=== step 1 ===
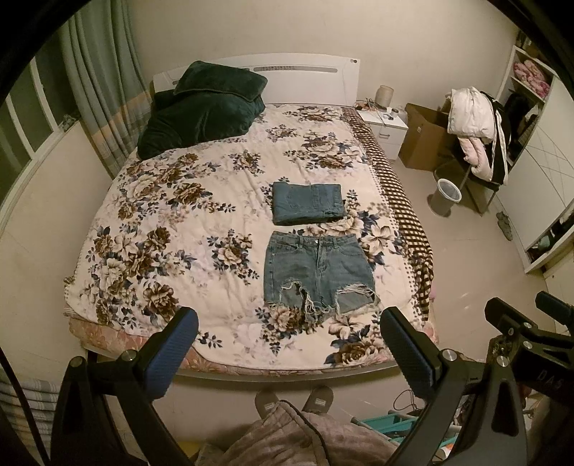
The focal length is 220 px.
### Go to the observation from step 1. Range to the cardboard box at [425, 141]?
1.66 metres

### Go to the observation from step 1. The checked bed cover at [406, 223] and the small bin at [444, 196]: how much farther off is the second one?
0.52 metres

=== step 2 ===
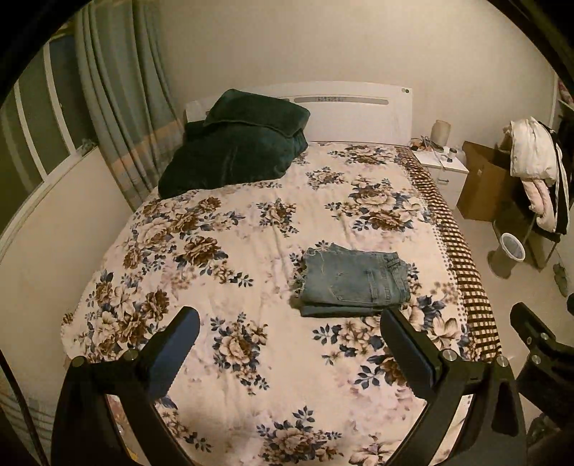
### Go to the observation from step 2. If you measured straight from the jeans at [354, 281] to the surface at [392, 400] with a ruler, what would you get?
0.37 metres

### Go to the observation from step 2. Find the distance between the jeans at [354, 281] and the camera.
0.62 metres

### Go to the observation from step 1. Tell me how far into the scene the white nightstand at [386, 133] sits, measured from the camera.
1.66 metres

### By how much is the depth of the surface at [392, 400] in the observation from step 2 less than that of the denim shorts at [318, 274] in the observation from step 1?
0.38 metres

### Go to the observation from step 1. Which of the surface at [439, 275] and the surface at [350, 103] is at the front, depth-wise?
the surface at [439, 275]

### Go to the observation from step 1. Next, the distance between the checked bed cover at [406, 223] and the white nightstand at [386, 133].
1.20 metres

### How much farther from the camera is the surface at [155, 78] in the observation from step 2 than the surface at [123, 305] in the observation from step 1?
0.43 metres

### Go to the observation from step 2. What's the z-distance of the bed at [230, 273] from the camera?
0.77 metres

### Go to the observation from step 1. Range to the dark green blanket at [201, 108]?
1.18 metres

